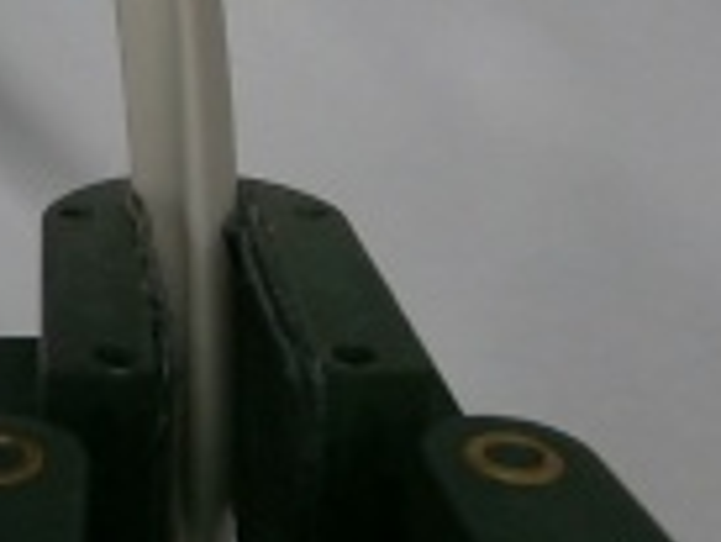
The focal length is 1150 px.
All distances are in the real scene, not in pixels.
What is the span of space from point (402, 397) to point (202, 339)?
0.021 metres

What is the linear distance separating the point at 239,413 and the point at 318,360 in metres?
0.015

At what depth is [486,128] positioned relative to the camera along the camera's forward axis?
17.4 cm

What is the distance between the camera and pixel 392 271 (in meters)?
0.168

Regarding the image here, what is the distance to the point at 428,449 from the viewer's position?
7.2 centimetres

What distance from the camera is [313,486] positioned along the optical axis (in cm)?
7.5

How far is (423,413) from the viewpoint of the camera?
78 mm

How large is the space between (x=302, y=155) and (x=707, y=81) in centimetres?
5.9

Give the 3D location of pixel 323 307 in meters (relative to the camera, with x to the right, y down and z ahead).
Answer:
(-0.003, 0.003, 0.083)

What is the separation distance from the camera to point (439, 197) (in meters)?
0.171

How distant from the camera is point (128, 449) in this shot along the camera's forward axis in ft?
0.243

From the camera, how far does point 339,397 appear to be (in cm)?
7.5

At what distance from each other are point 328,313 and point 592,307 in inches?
3.64

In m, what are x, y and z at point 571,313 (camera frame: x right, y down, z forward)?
(0.027, 0.006, 0.168)

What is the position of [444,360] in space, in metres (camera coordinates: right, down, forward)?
(0.010, 0.012, 0.165)

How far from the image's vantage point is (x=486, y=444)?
0.074 m
